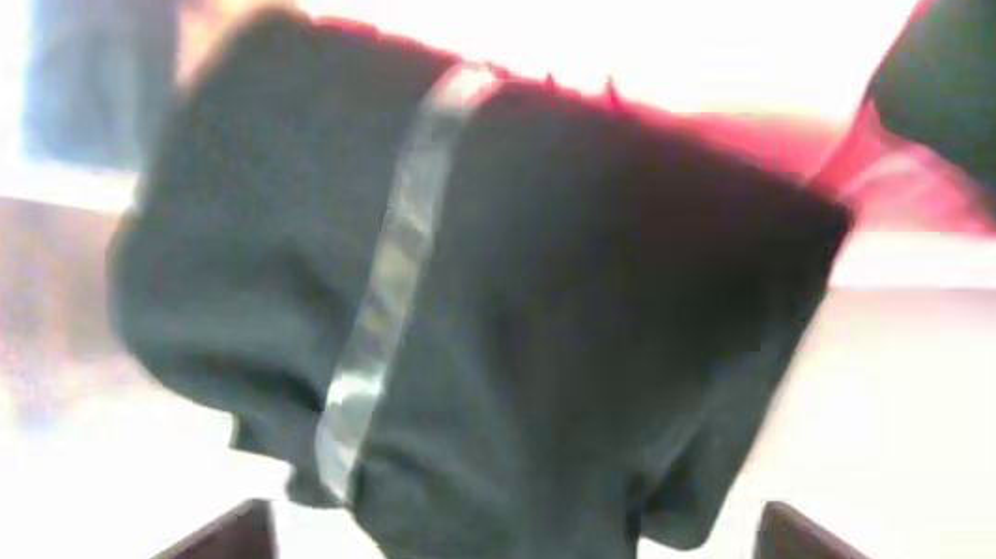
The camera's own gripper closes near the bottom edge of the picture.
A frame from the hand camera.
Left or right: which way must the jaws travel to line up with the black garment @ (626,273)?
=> right
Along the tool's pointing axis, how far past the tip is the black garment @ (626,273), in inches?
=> about 2.2 in
